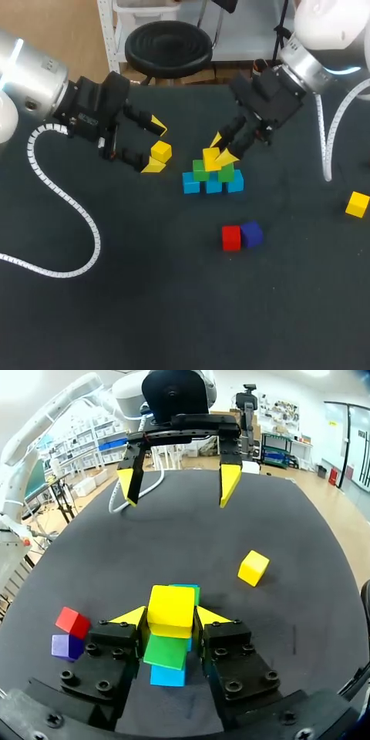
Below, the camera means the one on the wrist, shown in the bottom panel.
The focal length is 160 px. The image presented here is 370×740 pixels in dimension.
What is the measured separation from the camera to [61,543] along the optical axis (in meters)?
0.30

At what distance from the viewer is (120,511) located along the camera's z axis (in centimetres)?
36.4

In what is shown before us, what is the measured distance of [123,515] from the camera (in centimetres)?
34.7

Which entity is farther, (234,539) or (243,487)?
(243,487)

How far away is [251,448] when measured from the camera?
1.87m

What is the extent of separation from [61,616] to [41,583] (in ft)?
0.48

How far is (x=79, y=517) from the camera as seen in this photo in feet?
1.22

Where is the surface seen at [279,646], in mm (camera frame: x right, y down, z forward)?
(114, 109, 148)

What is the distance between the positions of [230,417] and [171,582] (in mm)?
226

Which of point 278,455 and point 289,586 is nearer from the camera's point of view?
point 289,586

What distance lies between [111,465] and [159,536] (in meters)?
4.54

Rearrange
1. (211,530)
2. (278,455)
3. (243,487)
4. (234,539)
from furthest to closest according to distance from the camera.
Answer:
(278,455) > (243,487) > (211,530) > (234,539)

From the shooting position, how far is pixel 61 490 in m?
1.03

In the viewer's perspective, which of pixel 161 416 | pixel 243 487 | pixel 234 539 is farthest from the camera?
pixel 243 487

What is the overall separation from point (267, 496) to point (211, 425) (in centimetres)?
30.9

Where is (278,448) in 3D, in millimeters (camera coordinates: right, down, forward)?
(2376, -2593, 2889)

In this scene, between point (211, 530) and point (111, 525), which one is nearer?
point (211, 530)

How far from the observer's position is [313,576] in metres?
0.20

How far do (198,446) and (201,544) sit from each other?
4034 mm

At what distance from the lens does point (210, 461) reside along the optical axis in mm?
3114

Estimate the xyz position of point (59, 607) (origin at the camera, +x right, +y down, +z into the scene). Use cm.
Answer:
(-19.7, 8.6, 19.3)

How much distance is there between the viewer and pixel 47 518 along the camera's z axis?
2083 mm

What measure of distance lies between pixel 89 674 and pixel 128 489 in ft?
0.50
